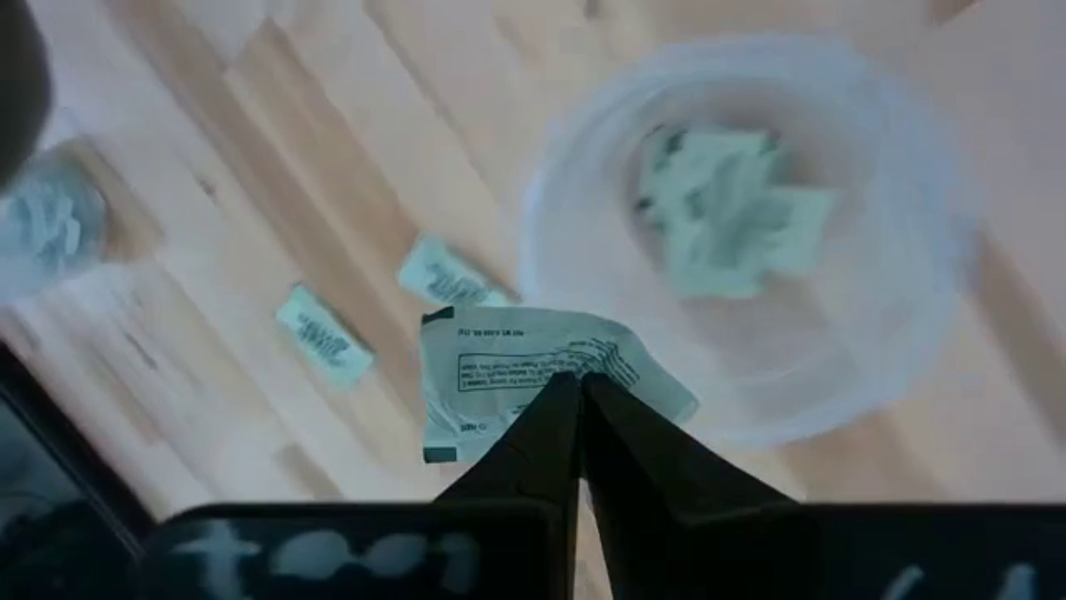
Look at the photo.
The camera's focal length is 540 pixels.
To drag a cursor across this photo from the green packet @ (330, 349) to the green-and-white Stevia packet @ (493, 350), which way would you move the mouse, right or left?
right

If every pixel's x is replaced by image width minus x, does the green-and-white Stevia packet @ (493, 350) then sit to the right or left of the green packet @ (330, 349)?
left

